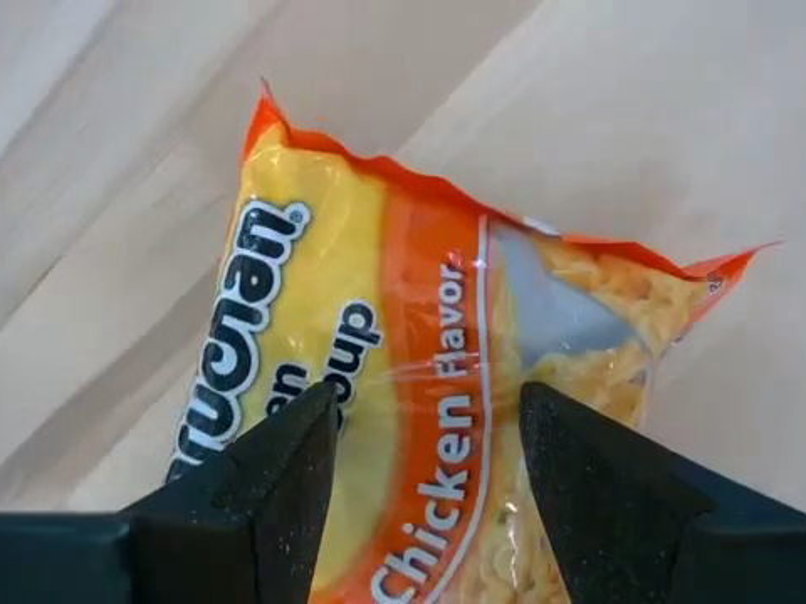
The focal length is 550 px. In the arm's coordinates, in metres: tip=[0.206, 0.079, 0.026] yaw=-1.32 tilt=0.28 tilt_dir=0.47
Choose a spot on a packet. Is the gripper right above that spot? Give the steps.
Packet: at (402, 294)
Where the gripper would land: (426, 402)
Error right in the image ≈ -0.005 m
Error up in the image ≈ 0.022 m
Image right, in the arm's axes = (cos(yaw), sin(yaw)) = (cos(-1.32), sin(-1.32)) = (0.248, -0.969)
Image up, in the arm's axes = (-sin(yaw), cos(yaw)) = (0.969, 0.248)
Move = error right × image right + error up × image up = -0.005 × (0.248, -0.969) + 0.022 × (0.969, 0.248) = (0.020, 0.010) m
New position = tip + move = (0.206, 0.079) + (0.020, 0.010) = (0.226, 0.089) m
Length of the move = √(0.020² + 0.010²) = 0.022 m
Lined up (within 0.02 m)? 0.022 ≥ 0.02, so no
